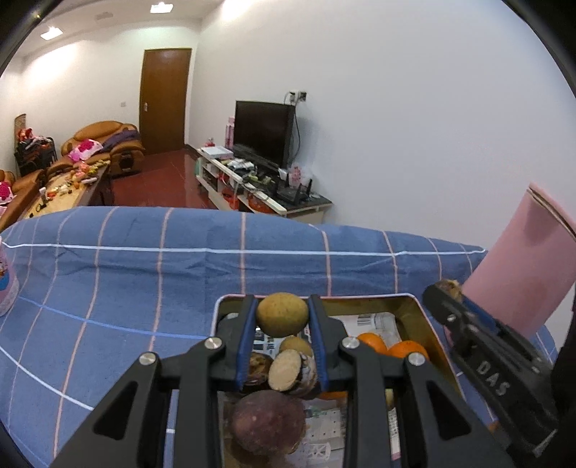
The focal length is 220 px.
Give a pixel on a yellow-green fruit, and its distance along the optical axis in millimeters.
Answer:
(283, 313), 100 millimeters

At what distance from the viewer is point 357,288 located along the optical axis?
228mm

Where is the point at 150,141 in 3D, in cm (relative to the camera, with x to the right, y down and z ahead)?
(-238.6, -190.6, 317.0)

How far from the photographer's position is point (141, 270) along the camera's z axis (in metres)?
0.20

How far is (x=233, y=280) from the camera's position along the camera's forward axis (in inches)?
8.37

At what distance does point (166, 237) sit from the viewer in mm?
212

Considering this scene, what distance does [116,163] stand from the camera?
7.090 ft

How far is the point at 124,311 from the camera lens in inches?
7.03

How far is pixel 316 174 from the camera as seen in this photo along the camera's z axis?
4.508ft

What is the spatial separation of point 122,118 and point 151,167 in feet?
4.15

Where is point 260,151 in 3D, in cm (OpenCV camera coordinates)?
(-16.0, -71.5, 155.7)

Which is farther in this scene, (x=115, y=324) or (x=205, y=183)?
(x=205, y=183)

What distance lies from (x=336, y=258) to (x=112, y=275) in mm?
251

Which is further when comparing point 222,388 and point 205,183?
point 205,183

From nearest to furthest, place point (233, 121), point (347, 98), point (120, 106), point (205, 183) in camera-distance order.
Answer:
point (347, 98) → point (233, 121) → point (205, 183) → point (120, 106)

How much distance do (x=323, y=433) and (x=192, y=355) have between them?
0.14 metres

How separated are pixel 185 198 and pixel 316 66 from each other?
68.33 inches

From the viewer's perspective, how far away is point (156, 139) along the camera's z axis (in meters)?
3.21

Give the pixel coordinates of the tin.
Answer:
[414,306]
